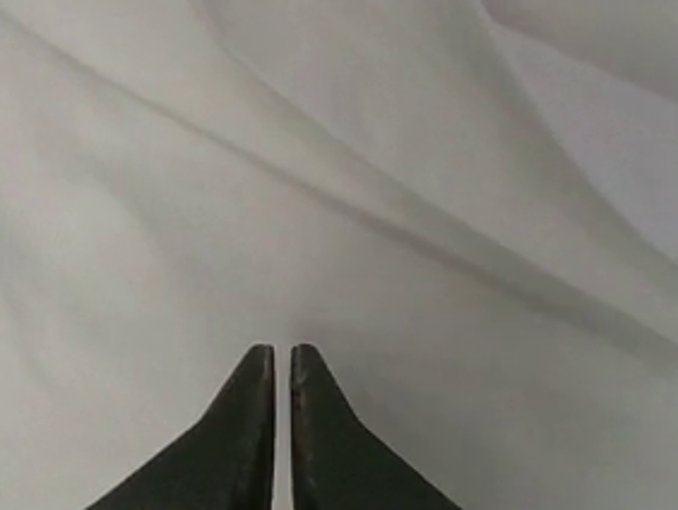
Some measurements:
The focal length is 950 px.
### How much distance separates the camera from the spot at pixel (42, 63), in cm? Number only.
17.2

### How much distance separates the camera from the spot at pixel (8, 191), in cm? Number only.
17.9

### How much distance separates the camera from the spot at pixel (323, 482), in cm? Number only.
9.2

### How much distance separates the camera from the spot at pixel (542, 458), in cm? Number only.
16.9

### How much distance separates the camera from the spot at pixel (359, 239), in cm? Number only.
16.0

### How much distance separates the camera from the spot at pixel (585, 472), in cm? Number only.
16.9

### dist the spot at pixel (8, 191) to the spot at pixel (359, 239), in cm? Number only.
7.0

